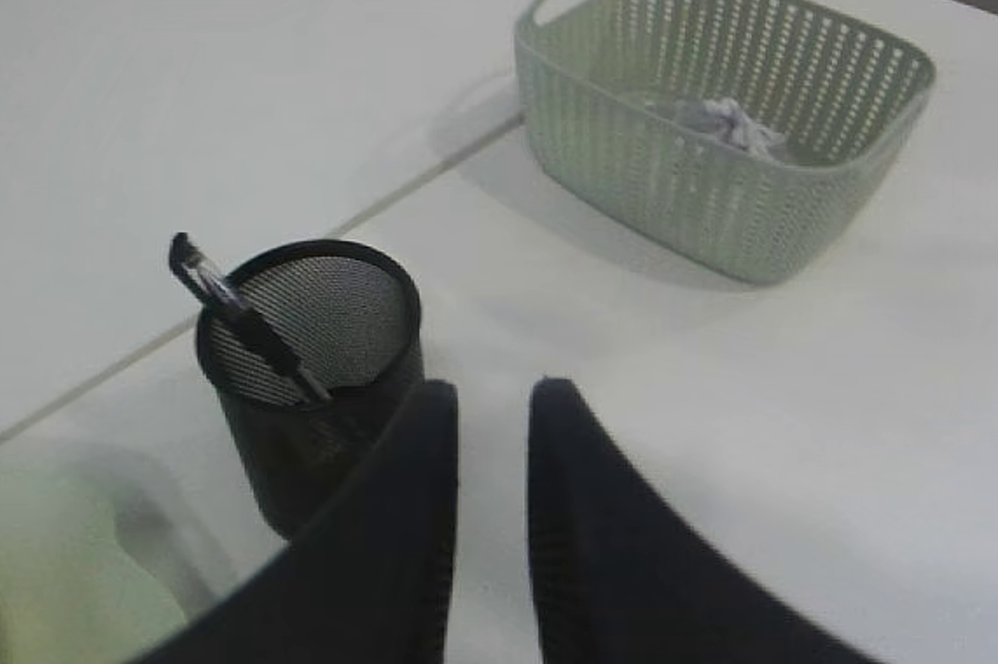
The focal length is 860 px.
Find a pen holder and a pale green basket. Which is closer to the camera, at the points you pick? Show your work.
Pen holder: at (339, 301), depth ≈ 36.3 cm
Pale green basket: at (670, 30), depth ≈ 57.2 cm
Depths: 36.3 < 57.2
Closer: pen holder
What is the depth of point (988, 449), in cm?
39.4
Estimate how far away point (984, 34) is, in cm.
66.2
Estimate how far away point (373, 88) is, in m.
0.616
